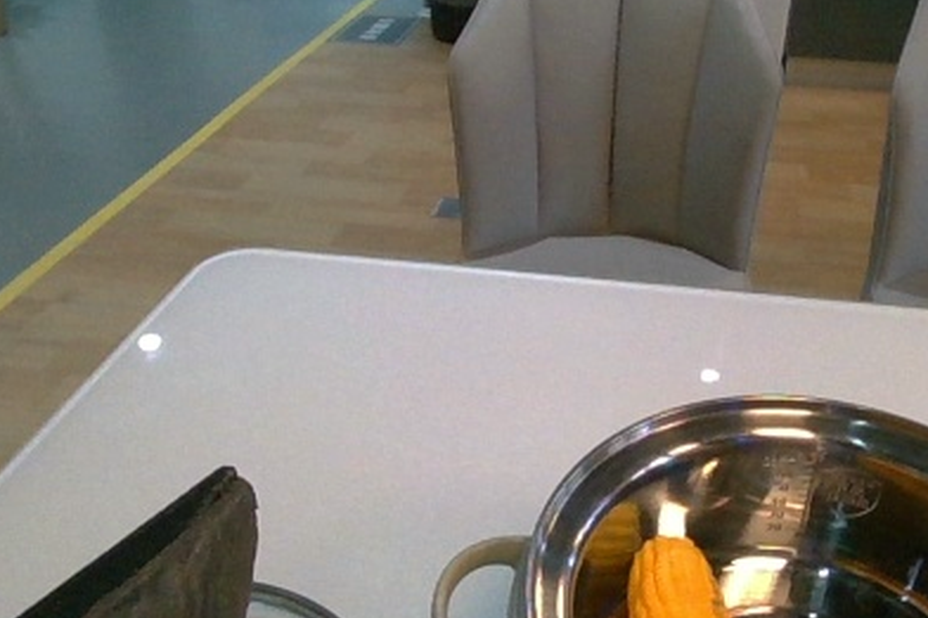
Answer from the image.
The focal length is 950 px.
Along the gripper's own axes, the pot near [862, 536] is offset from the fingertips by 14.0 cm to the right, 25.0 cm down and 25.8 cm forward.
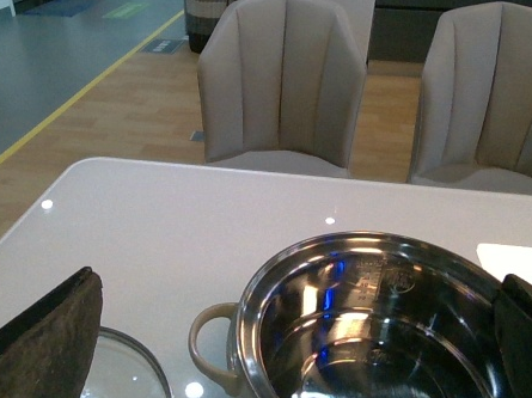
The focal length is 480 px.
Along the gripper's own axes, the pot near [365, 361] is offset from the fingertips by 9.9 cm to the right, 29.6 cm down and 22.7 cm forward.
